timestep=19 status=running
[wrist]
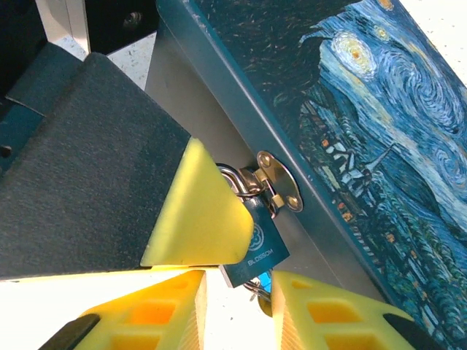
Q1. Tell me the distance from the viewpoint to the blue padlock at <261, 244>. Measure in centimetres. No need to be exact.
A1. Around 10 cm.

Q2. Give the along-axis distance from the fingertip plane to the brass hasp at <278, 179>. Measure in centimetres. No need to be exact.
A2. Around 2 cm.

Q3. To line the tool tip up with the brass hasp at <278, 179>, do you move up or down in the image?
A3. Up.

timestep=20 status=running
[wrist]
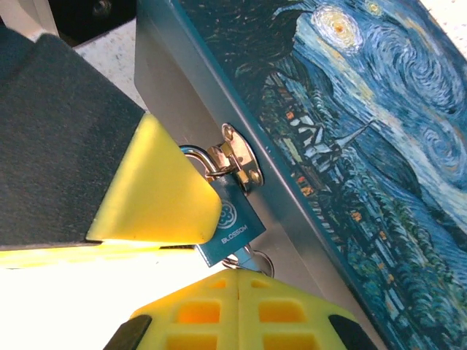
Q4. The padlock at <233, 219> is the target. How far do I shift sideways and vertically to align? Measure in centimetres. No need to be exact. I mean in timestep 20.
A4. 0 cm left and 2 cm up.

